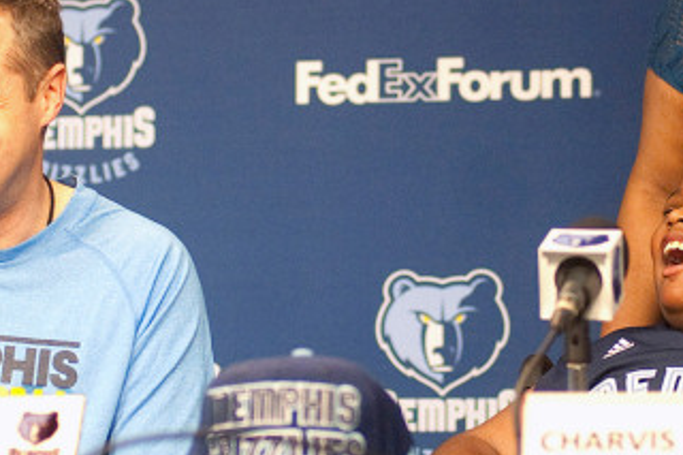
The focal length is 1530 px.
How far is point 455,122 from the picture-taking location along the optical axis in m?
3.28

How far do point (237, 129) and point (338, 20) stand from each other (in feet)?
1.07

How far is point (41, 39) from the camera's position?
2.23m

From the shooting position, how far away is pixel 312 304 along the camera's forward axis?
3330mm

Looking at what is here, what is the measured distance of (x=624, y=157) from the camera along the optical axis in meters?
3.19

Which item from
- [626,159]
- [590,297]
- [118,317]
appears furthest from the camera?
[626,159]

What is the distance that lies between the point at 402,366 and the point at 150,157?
0.73 metres

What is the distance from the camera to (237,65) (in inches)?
133

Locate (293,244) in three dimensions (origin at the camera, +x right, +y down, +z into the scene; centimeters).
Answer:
(-10, 4, 334)

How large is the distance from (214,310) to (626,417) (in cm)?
217

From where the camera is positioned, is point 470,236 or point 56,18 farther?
point 470,236

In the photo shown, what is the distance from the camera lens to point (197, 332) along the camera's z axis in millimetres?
2186

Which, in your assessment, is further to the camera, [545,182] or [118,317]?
[545,182]

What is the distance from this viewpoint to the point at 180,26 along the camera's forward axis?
341 cm

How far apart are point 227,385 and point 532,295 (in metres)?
1.20

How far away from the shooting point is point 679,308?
7.17ft

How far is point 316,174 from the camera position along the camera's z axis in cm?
334

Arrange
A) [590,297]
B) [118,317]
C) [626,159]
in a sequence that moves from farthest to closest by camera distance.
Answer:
[626,159], [118,317], [590,297]

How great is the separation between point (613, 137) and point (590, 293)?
5.74 feet

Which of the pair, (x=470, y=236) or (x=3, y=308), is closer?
(x=3, y=308)

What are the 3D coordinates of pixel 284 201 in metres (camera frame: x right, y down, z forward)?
(-0.12, -0.06, 3.35)

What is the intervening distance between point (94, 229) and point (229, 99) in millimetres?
1155

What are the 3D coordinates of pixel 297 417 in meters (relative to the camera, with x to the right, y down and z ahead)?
(-0.06, 0.25, 2.03)
